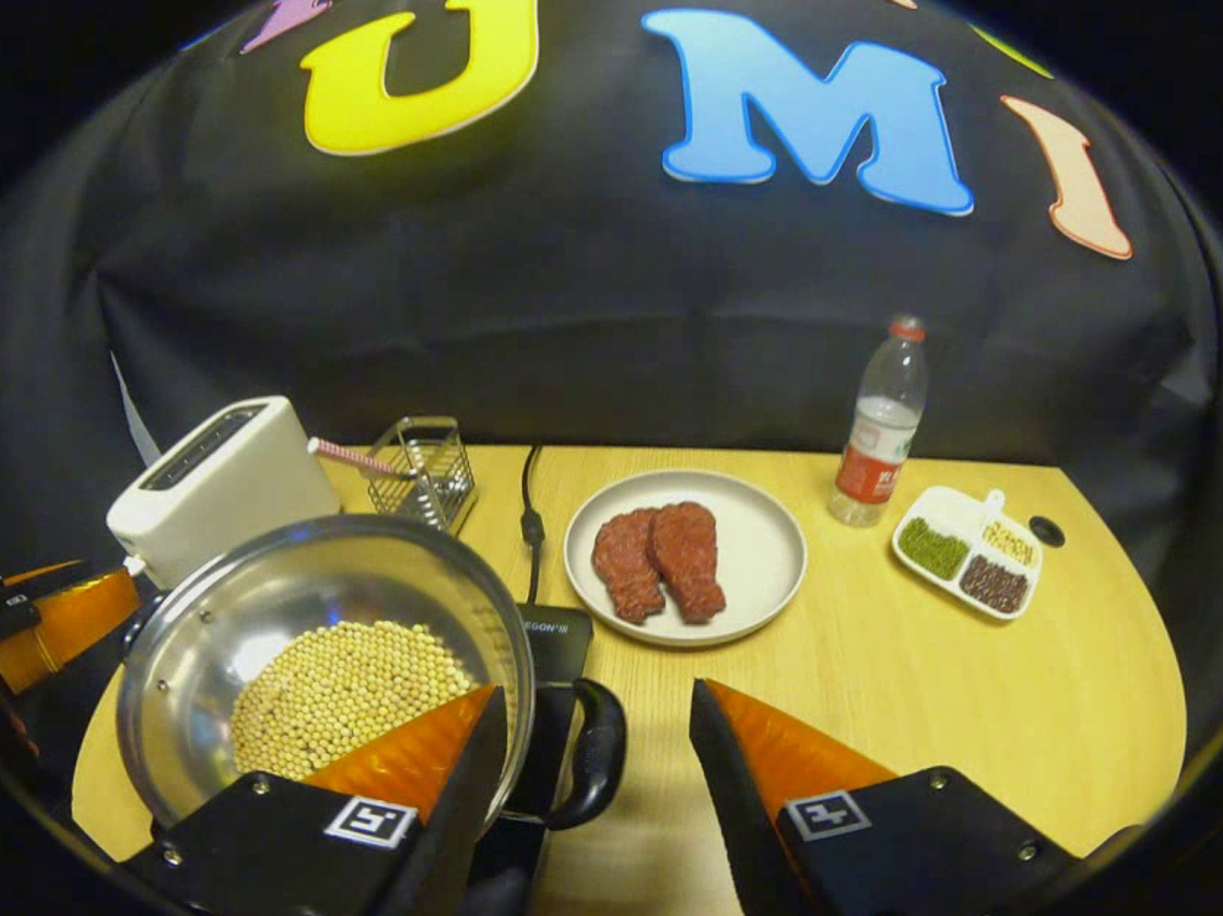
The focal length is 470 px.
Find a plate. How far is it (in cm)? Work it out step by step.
Location: (760, 537)
Opposite edges: (563, 557), (805, 557)
Size in pixels = 805 - 563 = 242 px
True size ≈ 20.9 cm
Depth = focal length × true size / size in pixels = 470 × 20.9 / 242 = 40.6 cm
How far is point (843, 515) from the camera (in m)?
0.419
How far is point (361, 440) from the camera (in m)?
0.553
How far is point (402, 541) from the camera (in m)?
0.243
